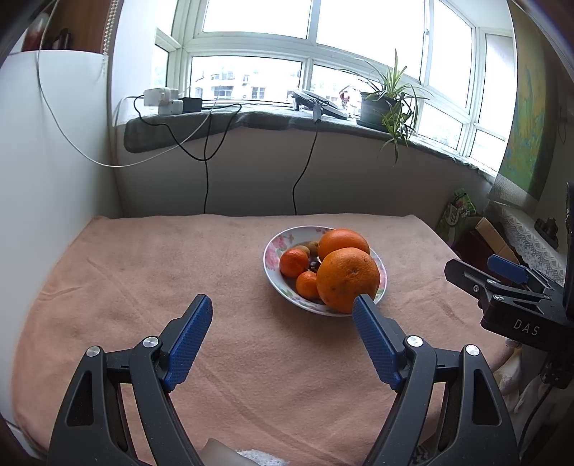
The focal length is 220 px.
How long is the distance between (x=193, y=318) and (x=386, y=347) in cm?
8.3

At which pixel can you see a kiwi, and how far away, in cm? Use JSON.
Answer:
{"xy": [313, 247], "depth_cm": 33.6}

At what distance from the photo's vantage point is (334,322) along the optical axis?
25.1 cm

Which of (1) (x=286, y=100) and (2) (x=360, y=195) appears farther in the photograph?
(1) (x=286, y=100)

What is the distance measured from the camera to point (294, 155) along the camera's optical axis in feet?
1.713

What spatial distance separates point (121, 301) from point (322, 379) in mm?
269

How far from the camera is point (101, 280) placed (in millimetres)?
247

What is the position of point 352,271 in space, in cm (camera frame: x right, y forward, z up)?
(7.2, 21.9, -3.5)

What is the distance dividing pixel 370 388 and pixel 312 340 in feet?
0.288

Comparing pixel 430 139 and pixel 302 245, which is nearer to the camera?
pixel 302 245

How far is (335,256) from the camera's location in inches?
9.26

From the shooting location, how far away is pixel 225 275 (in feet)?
0.986

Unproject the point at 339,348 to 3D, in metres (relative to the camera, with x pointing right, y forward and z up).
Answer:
(0.064, 0.221, -0.125)

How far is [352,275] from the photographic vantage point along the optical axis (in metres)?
0.218

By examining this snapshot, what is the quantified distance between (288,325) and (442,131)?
6.638 ft

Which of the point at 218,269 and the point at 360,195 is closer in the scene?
the point at 218,269

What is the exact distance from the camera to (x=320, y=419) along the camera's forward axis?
153mm

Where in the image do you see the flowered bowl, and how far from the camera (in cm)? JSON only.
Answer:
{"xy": [271, 258], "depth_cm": 30.3}

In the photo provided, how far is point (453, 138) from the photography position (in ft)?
4.579
